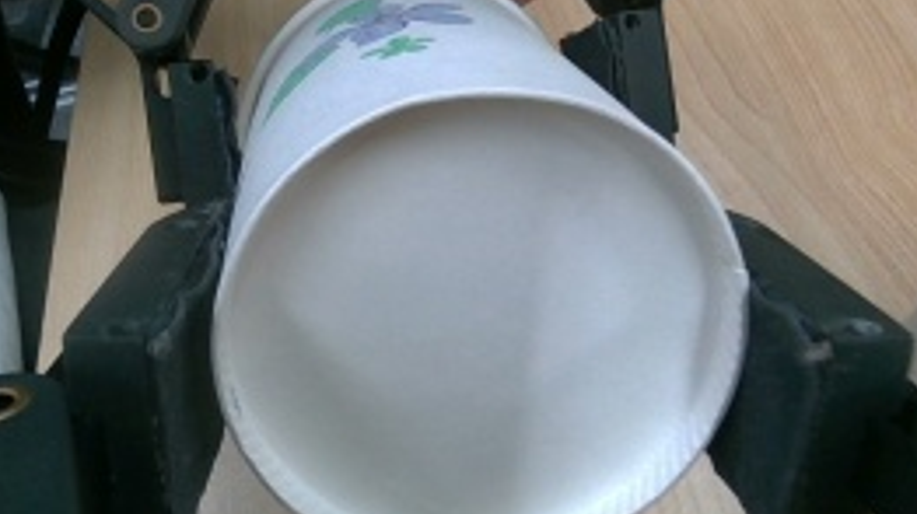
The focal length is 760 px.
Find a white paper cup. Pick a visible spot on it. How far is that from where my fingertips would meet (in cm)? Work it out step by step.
Where the fingertips would meet: pixel (446, 274), depth ≈ 11.2 cm
White paper cup: pixel (477, 312), depth ≈ 7.5 cm
Forward = object depth - fingertip depth = 7.5 - 11.2 = -3.7 cm
Right of the fingertips ≈ 0.0 cm
Down from the fingertips ≈ 0.1 cm
Distance = √(forward² + right² + down²) = √((-3.7)² + 0.0² + 0.1²) = 3.7 cm
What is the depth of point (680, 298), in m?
0.08
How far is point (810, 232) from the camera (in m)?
0.23
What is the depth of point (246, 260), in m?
0.07
